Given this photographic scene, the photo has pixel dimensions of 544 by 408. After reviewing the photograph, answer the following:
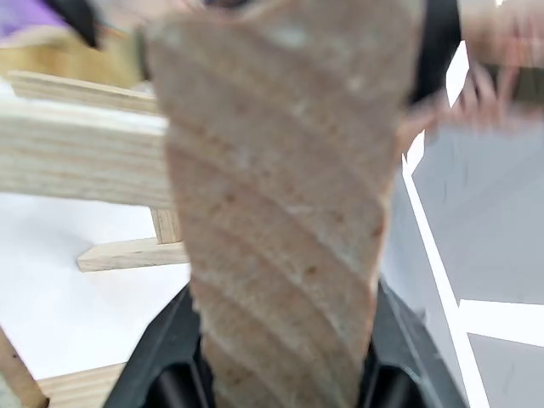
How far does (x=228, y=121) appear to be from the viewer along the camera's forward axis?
47 mm

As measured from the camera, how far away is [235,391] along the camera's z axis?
6.0 cm

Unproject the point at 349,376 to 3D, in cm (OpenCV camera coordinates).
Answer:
(1.5, 3.4, 5.7)

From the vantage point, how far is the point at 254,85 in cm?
4.5

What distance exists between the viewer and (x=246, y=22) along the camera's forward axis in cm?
4.2

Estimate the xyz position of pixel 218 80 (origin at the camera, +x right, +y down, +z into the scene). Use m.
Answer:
(-0.011, -0.025, 0.045)

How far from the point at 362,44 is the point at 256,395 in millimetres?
73

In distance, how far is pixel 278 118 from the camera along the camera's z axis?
0.046m

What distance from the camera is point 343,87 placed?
1.74 inches

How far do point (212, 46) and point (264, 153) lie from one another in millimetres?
19

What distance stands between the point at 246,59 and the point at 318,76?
0.012 m

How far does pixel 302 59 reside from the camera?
1.69 inches

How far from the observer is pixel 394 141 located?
47 millimetres

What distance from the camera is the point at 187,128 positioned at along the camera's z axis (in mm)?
47

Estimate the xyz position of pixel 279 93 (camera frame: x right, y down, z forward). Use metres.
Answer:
(0.000, -0.023, 0.045)

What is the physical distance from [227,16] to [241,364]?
0.223 ft
